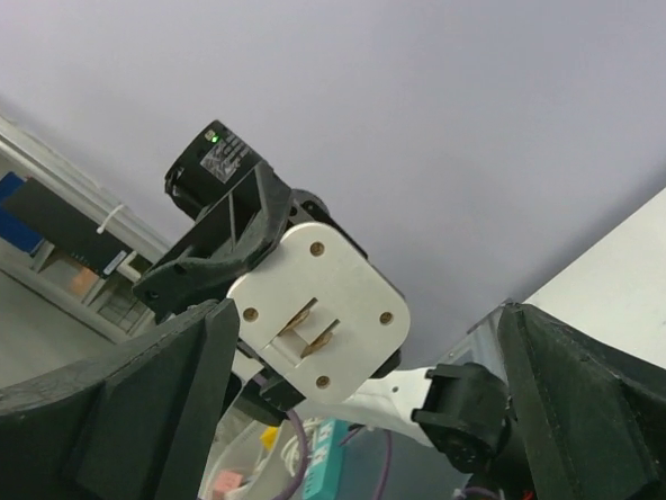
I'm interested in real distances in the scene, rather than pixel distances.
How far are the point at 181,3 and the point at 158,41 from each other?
5.7 cm

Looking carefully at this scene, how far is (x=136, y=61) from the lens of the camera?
0.648m

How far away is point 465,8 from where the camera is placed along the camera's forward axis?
0.568 m

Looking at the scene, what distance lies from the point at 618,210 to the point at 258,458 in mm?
1065

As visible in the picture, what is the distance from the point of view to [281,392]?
0.285 metres

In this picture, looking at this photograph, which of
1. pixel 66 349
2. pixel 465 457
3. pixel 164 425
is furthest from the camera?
pixel 66 349

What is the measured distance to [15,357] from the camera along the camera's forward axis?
9.047ft

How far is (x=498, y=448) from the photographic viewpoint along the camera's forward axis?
444 millimetres

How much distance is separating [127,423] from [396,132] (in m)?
0.599

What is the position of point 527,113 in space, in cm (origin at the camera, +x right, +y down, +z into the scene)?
(25.2, -17.7, 61.1)

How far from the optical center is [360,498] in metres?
0.726

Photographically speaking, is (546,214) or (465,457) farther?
(546,214)

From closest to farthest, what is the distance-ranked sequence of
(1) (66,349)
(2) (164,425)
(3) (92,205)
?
1. (2) (164,425)
2. (3) (92,205)
3. (1) (66,349)

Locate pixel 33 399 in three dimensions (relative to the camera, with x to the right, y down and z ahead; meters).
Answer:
(-0.044, 0.022, 0.076)

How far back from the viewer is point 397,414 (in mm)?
485

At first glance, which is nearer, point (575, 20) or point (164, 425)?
point (164, 425)

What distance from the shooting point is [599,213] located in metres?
0.656

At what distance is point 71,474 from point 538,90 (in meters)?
0.647

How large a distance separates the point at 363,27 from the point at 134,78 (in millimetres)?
306

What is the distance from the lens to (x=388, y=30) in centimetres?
59.1

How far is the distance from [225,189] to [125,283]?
2810 mm

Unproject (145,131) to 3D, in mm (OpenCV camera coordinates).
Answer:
(-253, -162, 689)

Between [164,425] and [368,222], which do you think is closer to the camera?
[164,425]
